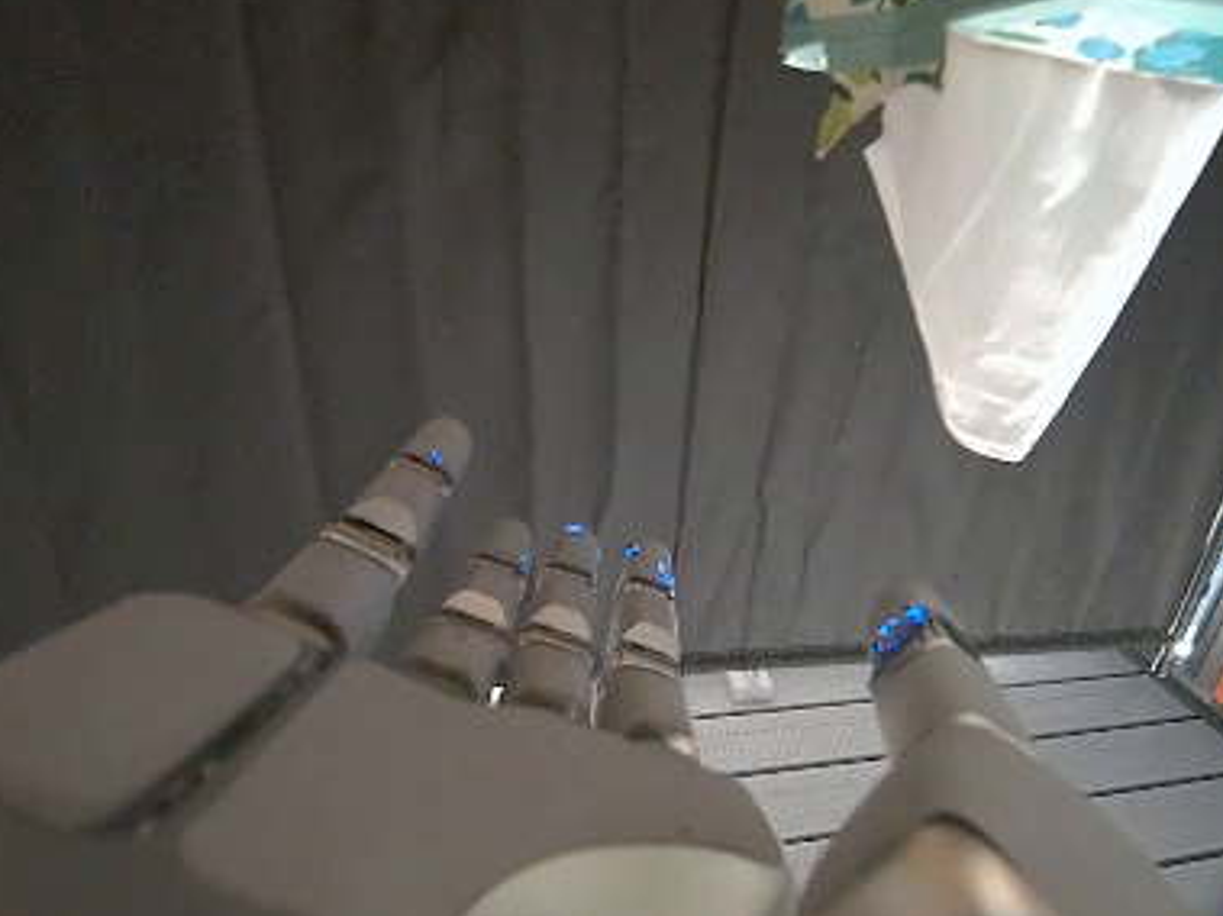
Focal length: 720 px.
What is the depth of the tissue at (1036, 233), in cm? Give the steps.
Actual size: about 6.1 cm
Edges: (877, 142), (1131, 288)
Size in pixels = sqrt((1131 - 877)^2 + (288 - 142)^2) = 293 px
Distance = focal length * actual size / size in pixels = 720 * 6.1 / 293 = 15.0 cm
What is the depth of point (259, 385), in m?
0.638
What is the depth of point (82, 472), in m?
0.635
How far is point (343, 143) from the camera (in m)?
0.580
